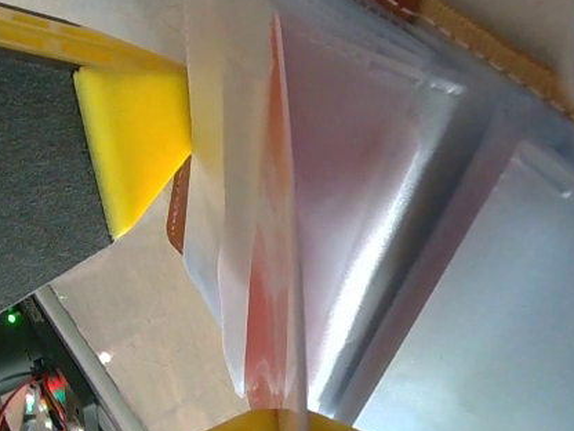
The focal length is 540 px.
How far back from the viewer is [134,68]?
0.353 feet

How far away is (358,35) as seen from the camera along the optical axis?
3.13 inches

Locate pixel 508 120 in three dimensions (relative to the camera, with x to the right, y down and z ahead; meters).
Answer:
(0.030, -0.013, 0.073)

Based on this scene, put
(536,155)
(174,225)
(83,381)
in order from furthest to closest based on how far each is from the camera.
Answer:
(83,381) > (174,225) > (536,155)

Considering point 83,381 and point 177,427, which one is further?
point 83,381

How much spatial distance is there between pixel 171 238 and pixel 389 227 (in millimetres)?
105

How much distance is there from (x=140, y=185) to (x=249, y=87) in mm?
34

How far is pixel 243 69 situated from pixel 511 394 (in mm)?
70

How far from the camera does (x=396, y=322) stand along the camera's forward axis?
3.91 inches

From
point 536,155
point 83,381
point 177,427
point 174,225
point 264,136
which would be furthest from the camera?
point 83,381

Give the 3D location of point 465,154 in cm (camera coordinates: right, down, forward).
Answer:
(2.5, -0.9, 7.8)

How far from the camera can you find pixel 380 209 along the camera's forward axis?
8.5cm

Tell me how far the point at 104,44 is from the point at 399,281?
84 millimetres

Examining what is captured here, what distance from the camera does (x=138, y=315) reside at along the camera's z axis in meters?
0.225

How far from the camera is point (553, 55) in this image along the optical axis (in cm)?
7.1

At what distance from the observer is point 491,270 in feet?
0.268

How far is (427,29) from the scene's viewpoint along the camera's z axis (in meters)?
0.084

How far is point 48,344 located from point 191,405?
19.6 cm

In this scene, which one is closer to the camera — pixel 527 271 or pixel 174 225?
pixel 527 271

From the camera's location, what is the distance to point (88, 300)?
27.7 cm

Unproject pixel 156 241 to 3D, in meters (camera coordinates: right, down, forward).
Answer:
(-0.045, 0.009, 0.187)

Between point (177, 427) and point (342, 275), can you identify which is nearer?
point (342, 275)

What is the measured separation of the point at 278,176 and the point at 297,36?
2.3cm
